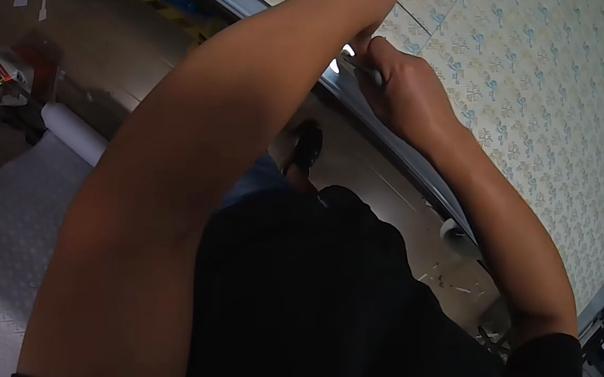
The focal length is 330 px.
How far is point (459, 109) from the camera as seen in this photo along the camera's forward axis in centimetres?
41.5

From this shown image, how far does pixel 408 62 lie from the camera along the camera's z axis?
282 mm

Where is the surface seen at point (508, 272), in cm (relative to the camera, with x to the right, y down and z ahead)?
(21.8, 8.4, 28.5)

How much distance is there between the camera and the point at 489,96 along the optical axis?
412 mm

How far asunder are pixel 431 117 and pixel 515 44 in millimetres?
272

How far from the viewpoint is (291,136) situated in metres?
1.287

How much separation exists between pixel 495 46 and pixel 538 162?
0.686ft

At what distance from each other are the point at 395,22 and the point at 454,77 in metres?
0.111

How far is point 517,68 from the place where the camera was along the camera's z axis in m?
0.400

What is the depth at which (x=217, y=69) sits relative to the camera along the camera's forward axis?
0.166m

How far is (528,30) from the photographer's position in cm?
37.9

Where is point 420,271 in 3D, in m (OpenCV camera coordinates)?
(0.607, 0.411, 1.553)

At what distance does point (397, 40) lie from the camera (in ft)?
1.248

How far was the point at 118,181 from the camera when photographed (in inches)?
5.22

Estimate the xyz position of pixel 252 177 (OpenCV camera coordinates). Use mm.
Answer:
(-93, -20, 618)
